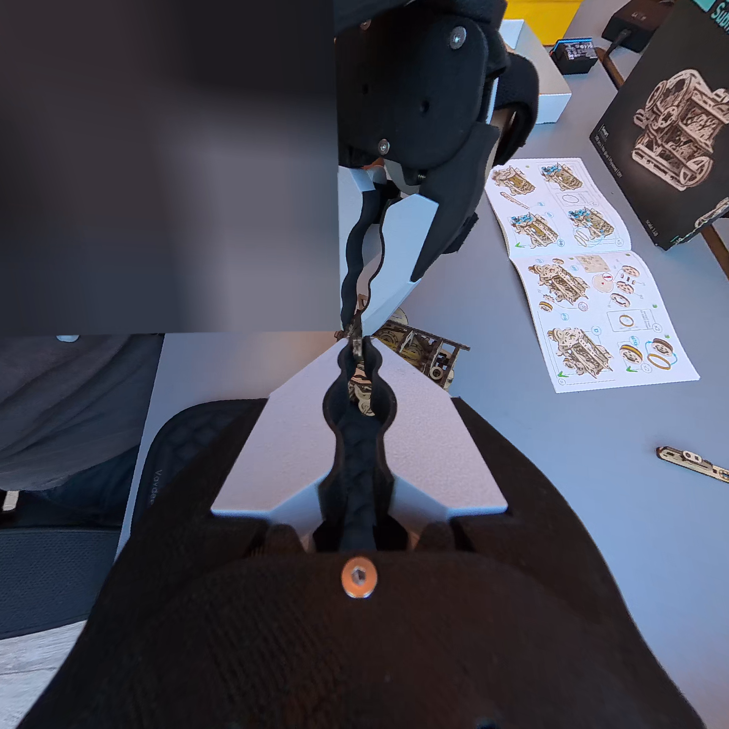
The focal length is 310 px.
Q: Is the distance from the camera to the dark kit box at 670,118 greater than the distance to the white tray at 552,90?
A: No
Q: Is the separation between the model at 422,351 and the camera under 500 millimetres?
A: Yes
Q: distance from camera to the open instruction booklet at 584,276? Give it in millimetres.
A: 317 millimetres, roughly.
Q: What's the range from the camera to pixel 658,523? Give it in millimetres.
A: That's 238 millimetres.
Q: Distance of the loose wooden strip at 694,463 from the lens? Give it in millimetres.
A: It's roughly 248 millimetres from the lens.
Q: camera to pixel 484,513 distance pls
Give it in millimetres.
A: 64 millimetres, roughly.
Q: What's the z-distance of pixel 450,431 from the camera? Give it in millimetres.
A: Around 83 millimetres.
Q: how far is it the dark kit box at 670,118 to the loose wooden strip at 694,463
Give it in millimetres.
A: Around 342 millimetres.
